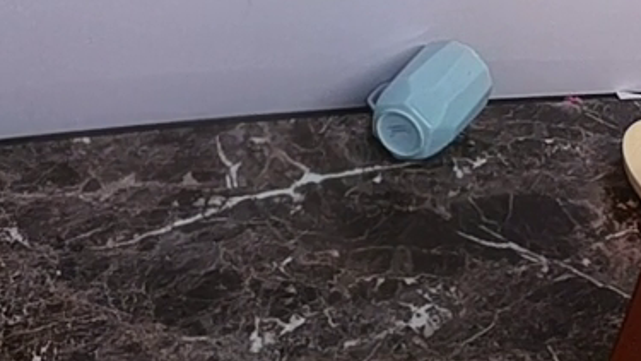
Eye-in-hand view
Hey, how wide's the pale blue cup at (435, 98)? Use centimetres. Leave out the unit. 7.4
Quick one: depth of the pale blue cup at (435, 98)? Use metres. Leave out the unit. 0.503
